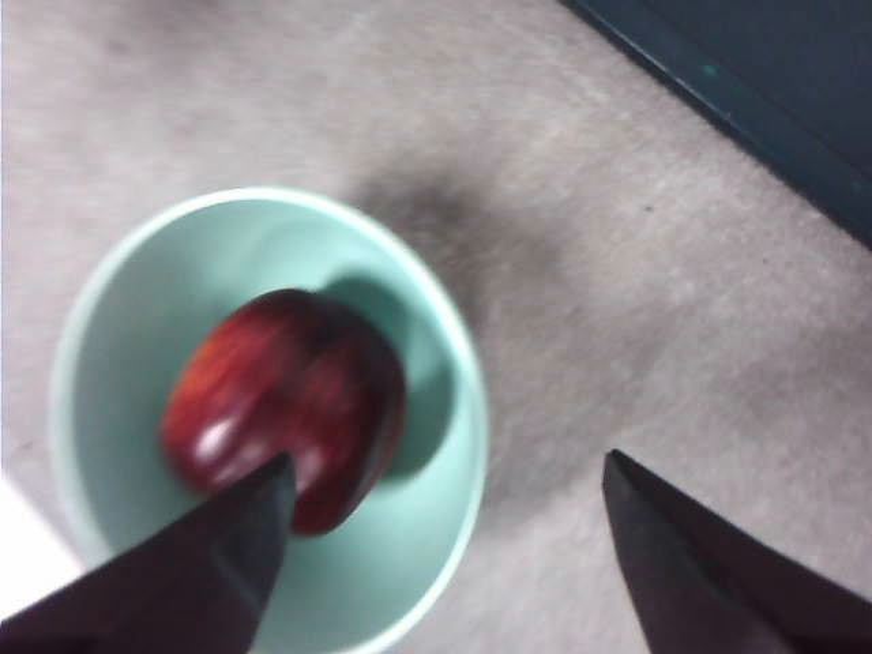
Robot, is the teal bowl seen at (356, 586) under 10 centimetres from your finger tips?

yes

